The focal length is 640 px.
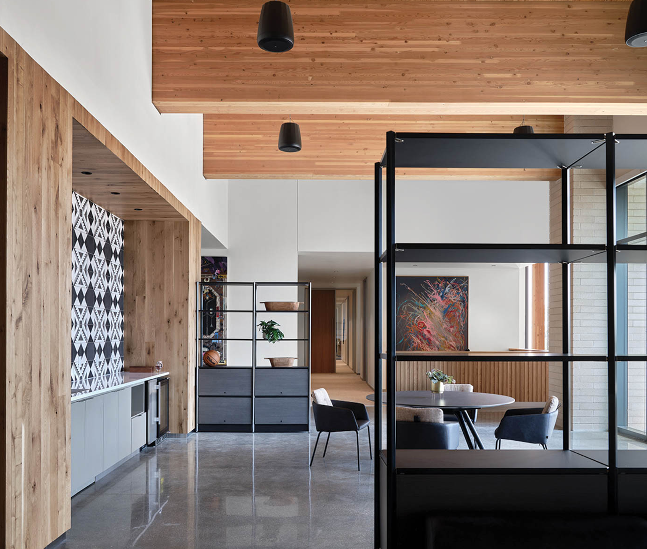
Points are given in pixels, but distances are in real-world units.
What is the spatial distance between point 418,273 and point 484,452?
9.49 meters

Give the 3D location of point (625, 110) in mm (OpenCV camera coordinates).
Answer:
(2559, -1384, 5337)

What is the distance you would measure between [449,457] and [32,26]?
300 centimetres

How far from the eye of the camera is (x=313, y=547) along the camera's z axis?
3734 millimetres

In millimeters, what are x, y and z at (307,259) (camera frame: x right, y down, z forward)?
(-298, -290, 12089)

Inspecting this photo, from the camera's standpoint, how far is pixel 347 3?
17.4 feet

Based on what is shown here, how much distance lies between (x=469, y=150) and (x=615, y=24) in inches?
132

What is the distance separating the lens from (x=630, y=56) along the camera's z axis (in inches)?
205

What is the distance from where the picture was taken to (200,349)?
314 inches

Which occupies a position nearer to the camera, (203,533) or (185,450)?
(203,533)

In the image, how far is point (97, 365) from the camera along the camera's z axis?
6.63 m

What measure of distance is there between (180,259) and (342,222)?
3917 mm

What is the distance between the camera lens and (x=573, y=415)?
7974mm

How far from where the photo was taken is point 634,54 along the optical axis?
205 inches

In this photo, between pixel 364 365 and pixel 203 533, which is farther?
pixel 364 365

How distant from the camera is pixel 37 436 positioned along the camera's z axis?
3.43 meters

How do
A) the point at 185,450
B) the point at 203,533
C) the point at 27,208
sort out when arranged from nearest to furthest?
the point at 27,208, the point at 203,533, the point at 185,450

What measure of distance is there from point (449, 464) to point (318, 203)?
8.65 meters

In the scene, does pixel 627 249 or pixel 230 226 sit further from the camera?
pixel 230 226

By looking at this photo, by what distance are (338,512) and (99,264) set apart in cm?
376

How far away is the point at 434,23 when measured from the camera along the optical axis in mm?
5282

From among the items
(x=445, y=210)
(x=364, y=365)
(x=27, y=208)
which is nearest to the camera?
(x=27, y=208)

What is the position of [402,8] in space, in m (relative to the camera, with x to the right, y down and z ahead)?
(0.66, -2.22, 5.29)
